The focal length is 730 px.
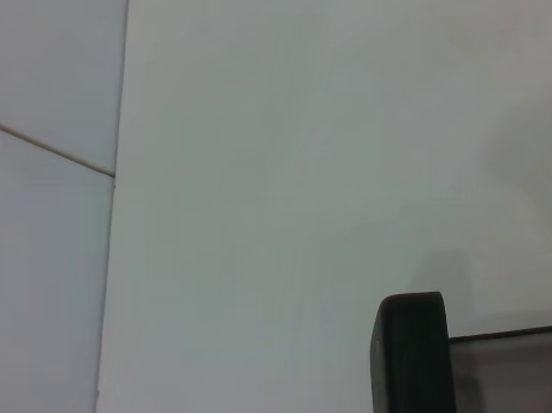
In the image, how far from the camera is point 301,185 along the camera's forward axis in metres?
0.358

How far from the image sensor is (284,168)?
36.9 cm

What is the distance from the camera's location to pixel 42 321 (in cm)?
38.7

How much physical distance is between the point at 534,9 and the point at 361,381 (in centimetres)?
16.6

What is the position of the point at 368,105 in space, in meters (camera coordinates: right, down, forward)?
(0.043, -0.047, 0.345)

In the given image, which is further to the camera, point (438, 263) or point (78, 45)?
point (78, 45)

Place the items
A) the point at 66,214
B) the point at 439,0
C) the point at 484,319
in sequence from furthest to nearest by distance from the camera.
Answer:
1. the point at 66,214
2. the point at 439,0
3. the point at 484,319

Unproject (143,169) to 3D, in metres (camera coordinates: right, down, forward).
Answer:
(-0.082, -0.023, 0.451)

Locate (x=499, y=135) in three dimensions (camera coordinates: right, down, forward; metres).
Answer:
(0.088, -0.028, 0.294)

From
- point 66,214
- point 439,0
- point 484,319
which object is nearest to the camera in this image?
point 484,319

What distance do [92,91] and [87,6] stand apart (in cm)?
6.0

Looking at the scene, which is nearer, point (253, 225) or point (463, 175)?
point (463, 175)

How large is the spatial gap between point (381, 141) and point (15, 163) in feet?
0.659

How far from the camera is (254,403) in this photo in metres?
0.336

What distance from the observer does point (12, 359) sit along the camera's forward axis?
1.205 ft

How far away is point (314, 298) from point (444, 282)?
65mm

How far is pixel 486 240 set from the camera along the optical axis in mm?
283

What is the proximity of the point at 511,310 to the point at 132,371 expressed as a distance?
0.714 feet

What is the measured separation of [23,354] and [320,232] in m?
0.167

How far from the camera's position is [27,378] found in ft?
1.217

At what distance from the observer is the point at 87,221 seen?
0.429 metres

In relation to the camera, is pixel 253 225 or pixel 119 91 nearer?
pixel 253 225

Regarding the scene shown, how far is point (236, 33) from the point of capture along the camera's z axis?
0.433m
